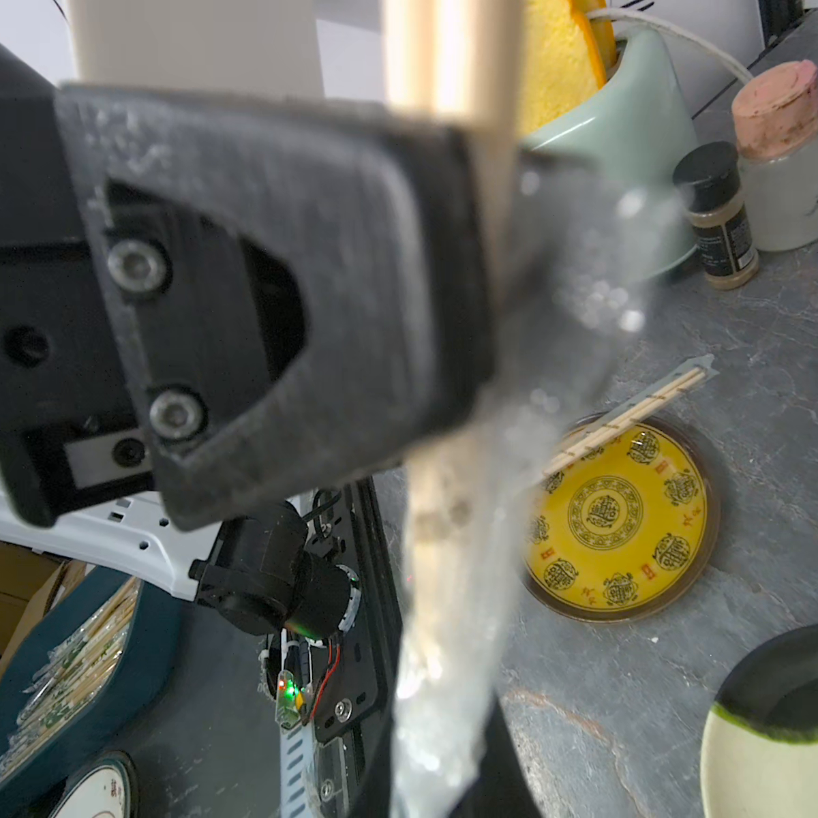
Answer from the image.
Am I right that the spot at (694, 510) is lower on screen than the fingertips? No.
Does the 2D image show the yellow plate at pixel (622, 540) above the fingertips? Yes.
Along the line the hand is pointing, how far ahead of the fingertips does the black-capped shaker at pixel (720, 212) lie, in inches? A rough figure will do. It's 12 inches.
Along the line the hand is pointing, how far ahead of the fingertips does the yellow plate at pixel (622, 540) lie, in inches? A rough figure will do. It's 7 inches.
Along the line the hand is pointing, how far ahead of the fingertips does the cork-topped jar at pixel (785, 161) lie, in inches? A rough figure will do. It's 12 inches.
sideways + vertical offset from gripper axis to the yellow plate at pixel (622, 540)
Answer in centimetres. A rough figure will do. It's 12 centimetres right and 13 centimetres down.
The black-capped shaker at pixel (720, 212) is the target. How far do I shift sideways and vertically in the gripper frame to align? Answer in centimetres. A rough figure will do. Shift 20 centimetres right and 6 centimetres up.
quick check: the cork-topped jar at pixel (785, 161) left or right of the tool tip Right, as far as I can tell.
